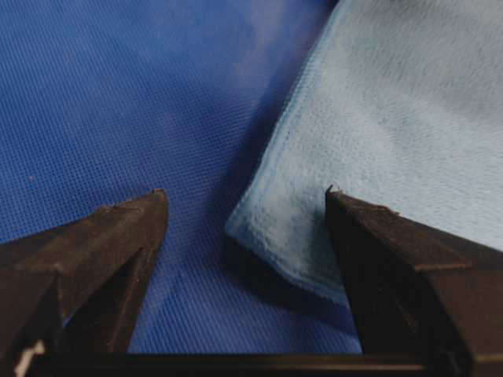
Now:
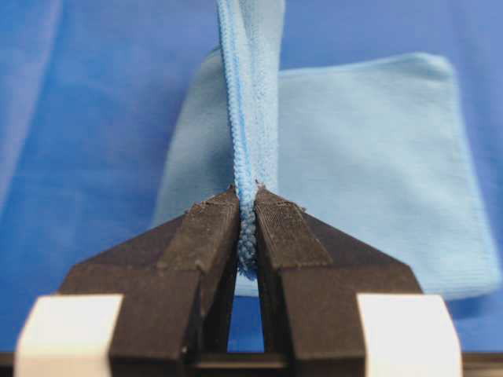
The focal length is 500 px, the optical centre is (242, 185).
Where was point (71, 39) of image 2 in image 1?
out of view
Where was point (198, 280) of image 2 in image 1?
on the gripper
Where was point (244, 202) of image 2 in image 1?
moved
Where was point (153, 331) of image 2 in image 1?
on the gripper
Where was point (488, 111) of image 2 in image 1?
out of view
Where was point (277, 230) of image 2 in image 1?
on the gripper
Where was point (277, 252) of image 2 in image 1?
on the gripper
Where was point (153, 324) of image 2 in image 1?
on the gripper
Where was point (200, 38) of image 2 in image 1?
out of view
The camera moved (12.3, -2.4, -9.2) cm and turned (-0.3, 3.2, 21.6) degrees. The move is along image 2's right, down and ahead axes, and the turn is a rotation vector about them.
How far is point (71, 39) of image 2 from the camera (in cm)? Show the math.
In image 1: out of view, so can't triangulate
Depth ≈ 32.4 cm
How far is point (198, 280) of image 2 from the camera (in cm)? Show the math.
In image 1: it moves with the camera, so can't triangulate
Depth ≈ 8.1 cm
